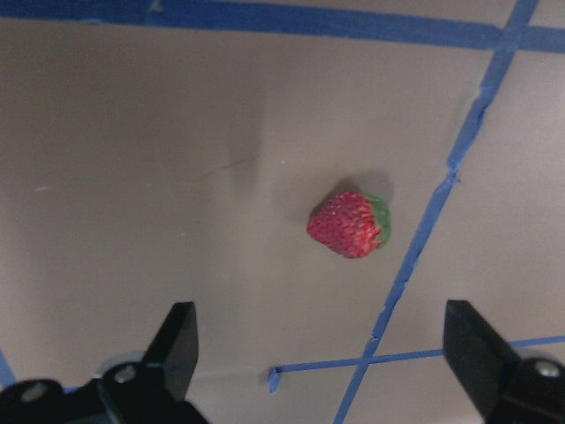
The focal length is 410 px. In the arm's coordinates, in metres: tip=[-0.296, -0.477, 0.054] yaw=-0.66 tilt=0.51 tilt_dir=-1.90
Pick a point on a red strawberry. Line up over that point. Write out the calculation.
Red strawberry: pixel (351, 224)
Going straight down, the gripper lands at: (292, 214)
Error right in the picture ≈ 0.023 m
Error up in the picture ≈ 0.010 m (measured parallel to the ground, though from here the point appears below the landing spot)
Picture right, in the arm's axes = (cos(yaw), sin(yaw)) = (cos(-0.66), sin(-0.66)) = (0.790, -0.613)
Picture up, in the arm's axes = (-sin(yaw), cos(yaw)) = (0.613, 0.790)
Move = error right × picture right + error up × picture up = 0.023 × (0.790, -0.613) + 0.010 × (0.613, 0.790) = (0.024, -0.006) m
Goal = tip + move = (-0.296, -0.477) + (0.024, -0.006) = (-0.272, -0.483) m
Distance to move = √(0.024² + (-0.006)²) = 0.025 m
Lined up before moving (within 0.02 m)? 0.025 ≥ 0.02, so no
